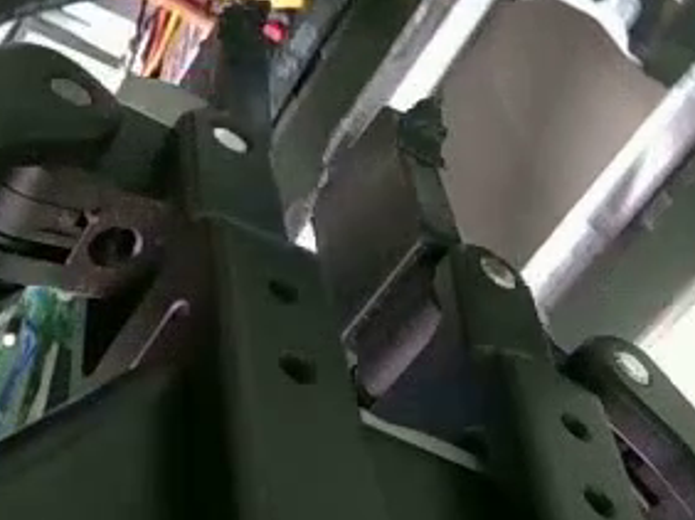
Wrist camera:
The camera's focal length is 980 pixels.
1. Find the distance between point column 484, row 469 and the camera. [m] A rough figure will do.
0.10 m, roughly.
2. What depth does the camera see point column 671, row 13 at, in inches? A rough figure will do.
The depth is 7 in.
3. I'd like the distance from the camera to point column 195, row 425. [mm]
The camera is 80 mm from point column 195, row 425.
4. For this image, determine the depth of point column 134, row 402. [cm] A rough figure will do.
The camera is 8 cm from point column 134, row 402.
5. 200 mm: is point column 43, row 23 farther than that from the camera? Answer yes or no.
yes
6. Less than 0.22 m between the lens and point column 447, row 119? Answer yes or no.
no
